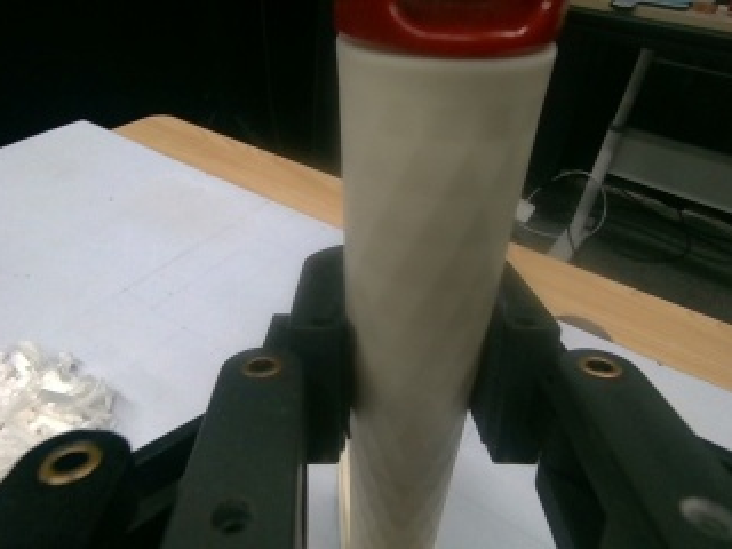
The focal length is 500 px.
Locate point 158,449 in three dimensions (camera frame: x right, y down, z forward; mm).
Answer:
(-28, 24, 67)

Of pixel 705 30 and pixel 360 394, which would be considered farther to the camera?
pixel 705 30

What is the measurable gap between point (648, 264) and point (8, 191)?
1.632 metres

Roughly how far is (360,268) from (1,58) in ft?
3.548

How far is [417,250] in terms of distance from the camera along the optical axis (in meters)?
0.068

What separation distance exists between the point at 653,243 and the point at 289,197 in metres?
1.542

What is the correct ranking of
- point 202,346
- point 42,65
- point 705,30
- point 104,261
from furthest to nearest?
point 42,65 > point 705,30 > point 104,261 > point 202,346

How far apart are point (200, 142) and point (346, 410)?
1.750 ft

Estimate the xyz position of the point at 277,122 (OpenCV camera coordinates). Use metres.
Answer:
(-0.258, -0.445, 1.451)

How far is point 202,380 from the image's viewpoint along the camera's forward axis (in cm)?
28.2

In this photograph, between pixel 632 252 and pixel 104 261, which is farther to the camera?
pixel 632 252

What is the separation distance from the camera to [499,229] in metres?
0.070

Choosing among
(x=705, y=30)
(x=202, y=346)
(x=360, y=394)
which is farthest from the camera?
(x=705, y=30)

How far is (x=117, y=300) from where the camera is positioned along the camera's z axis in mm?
328

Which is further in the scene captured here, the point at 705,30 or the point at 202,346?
the point at 705,30

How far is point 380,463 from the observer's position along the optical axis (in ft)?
0.305

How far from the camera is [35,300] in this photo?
32.4 cm

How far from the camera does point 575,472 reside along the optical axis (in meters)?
0.069

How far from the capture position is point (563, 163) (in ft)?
5.330

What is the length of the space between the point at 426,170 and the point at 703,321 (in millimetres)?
402

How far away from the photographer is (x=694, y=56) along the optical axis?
841 mm

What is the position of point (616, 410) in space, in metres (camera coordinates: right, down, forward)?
(0.032, 0.017, 0.063)

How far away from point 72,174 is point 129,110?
83.1 cm
